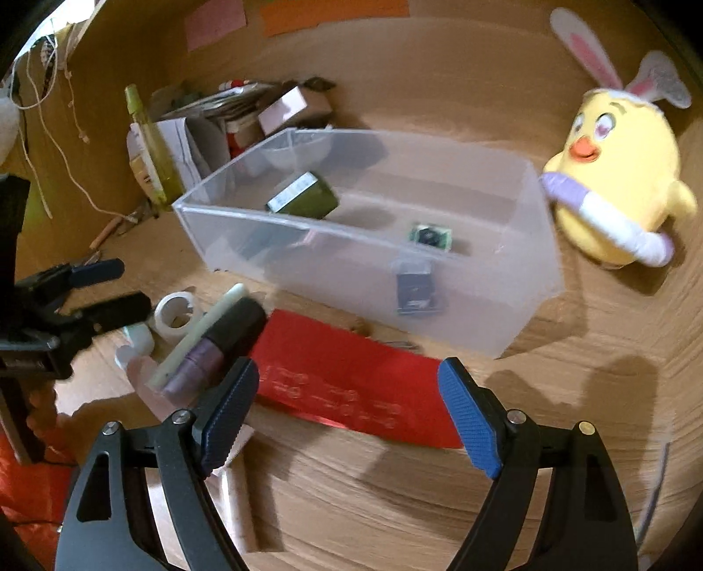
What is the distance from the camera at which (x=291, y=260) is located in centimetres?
16.6

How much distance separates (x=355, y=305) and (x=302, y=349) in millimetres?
48

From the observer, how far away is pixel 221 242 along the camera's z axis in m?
0.189

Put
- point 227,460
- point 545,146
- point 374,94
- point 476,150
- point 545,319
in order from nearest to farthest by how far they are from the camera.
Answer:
point 227,460 → point 545,319 → point 476,150 → point 545,146 → point 374,94

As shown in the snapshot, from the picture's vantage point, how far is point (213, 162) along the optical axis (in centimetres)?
29.7

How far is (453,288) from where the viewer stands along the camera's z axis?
0.120 metres

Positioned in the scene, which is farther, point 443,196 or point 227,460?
point 443,196

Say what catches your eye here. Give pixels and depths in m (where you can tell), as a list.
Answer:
- red box [352,391]: 0.132 m
- dark green bottle [308,198]: 0.206 m
- dark purple bottle [220,347]: 0.142 m
- tall yellow-green bottle [154,145]: 0.268 m
- white jar [176,314]: 0.173 m
- clear plastic bin [523,316]

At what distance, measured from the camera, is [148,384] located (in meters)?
0.119

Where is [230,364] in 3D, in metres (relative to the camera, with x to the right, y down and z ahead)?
(-0.069, 0.043, 0.147)

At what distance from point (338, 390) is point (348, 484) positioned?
52mm

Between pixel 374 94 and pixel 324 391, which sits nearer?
pixel 324 391

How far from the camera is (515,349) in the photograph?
150mm

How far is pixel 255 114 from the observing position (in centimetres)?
28.9

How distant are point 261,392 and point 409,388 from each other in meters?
0.078

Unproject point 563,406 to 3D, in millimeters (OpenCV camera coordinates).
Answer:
(135, 72, 117)

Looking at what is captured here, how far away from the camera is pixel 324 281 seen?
0.551 ft

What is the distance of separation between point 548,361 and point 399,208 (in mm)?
195
